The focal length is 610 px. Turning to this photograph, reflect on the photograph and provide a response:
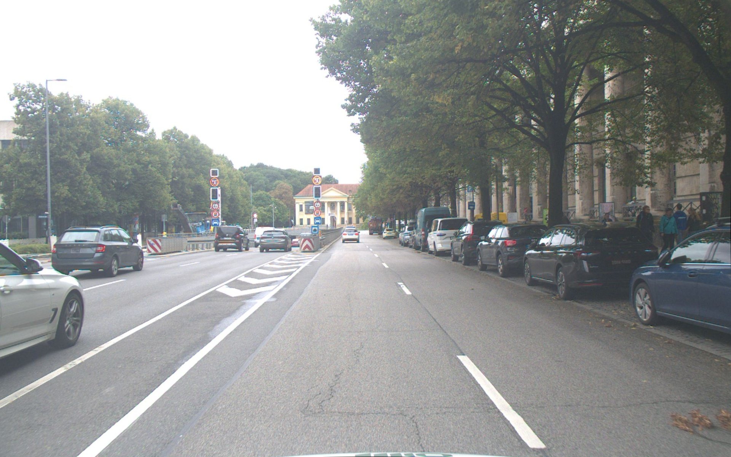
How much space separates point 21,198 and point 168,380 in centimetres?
6257

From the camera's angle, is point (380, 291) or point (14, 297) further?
point (380, 291)

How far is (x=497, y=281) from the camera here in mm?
17449

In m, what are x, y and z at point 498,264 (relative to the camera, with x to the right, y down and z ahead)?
(3.87, 1.15, 18.71)

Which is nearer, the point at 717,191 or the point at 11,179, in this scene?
the point at 717,191

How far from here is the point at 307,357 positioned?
727 centimetres

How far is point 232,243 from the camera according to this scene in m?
39.4

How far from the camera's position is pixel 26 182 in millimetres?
60201

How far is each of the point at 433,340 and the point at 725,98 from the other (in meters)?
8.05

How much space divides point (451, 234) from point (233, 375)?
2554 cm

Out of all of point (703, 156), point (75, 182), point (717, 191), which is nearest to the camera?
point (703, 156)

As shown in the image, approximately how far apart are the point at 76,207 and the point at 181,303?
58.9 meters

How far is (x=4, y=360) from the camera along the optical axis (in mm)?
6116

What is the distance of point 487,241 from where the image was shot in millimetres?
20169

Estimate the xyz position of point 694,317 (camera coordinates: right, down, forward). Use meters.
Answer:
(4.26, 1.16, 8.10)

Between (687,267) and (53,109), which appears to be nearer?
(687,267)

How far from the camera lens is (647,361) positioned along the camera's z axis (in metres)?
7.06

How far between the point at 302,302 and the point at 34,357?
645cm

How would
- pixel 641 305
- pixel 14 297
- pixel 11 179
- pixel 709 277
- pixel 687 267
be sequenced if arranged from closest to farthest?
1. pixel 14 297
2. pixel 709 277
3. pixel 687 267
4. pixel 641 305
5. pixel 11 179

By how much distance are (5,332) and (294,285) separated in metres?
10.5

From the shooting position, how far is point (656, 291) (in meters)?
8.98

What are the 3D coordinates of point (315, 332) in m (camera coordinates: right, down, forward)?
(-0.82, 1.50, 8.95)

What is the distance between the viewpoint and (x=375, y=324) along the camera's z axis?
9731 mm
